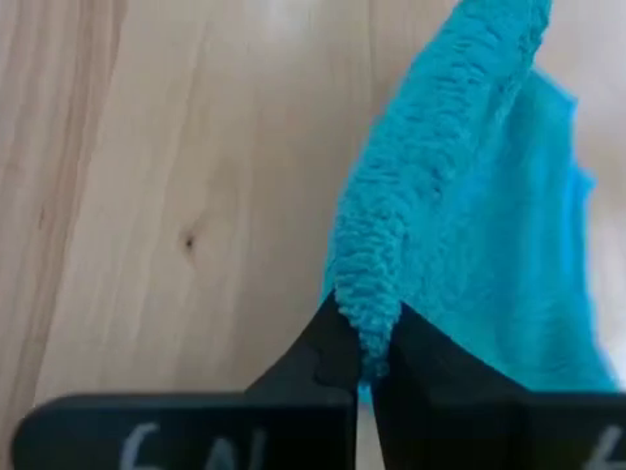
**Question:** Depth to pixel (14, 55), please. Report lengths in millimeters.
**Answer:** 124

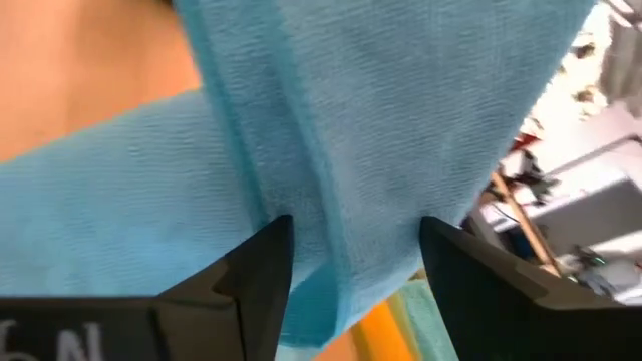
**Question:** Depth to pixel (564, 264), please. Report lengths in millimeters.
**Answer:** 2840

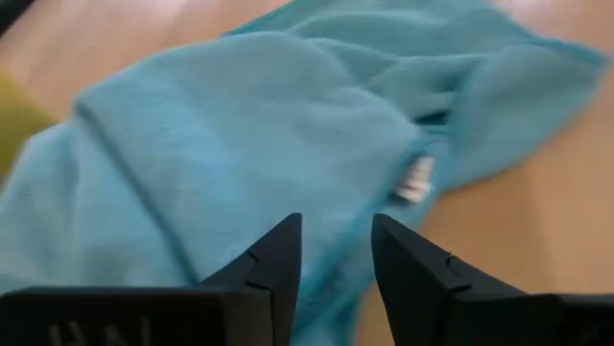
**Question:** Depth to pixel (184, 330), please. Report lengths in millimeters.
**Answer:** 35

